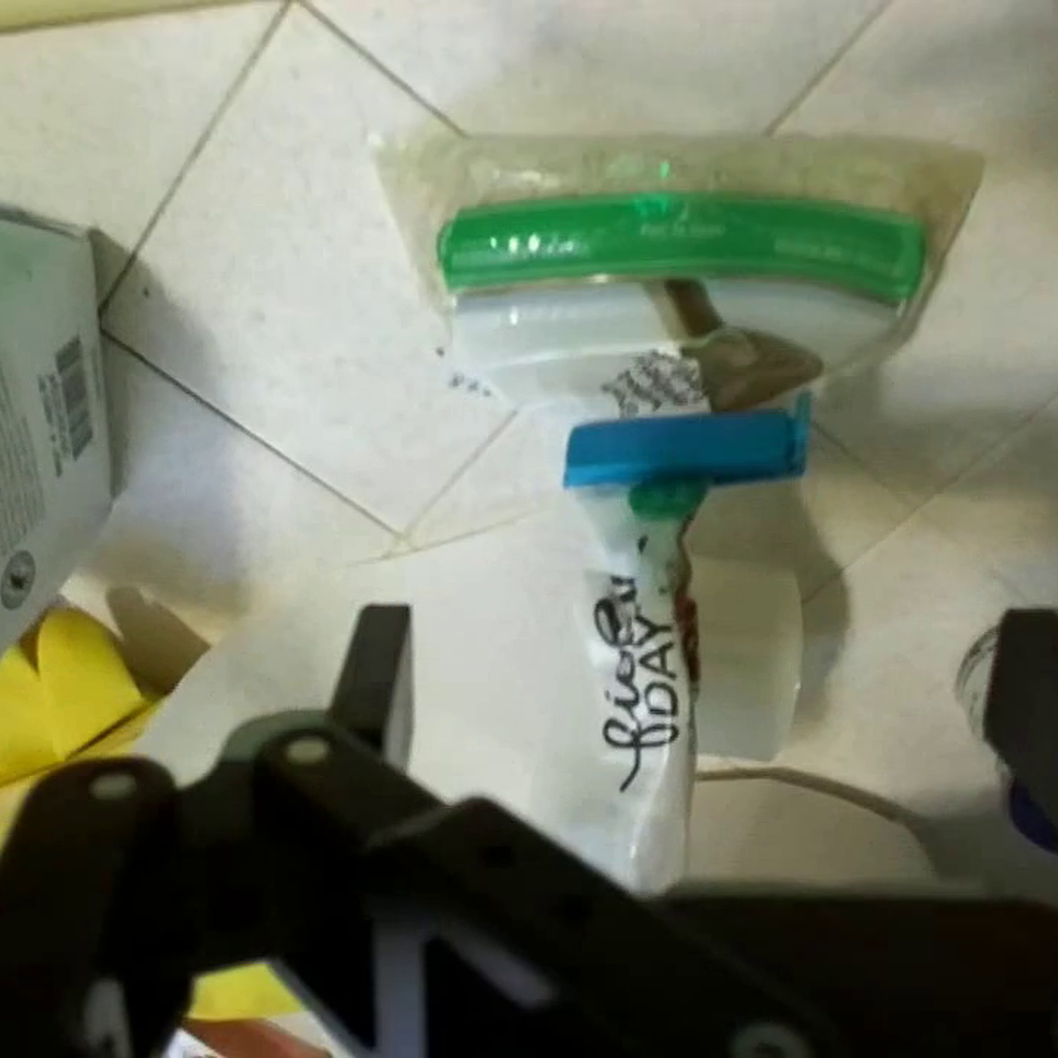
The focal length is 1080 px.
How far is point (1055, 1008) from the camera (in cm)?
8.2
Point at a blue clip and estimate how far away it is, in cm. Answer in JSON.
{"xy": [739, 445], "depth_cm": 23.8}
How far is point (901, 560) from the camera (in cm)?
32.5
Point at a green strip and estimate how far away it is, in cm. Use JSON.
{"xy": [628, 237], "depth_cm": 24.1}
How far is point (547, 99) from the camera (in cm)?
26.4
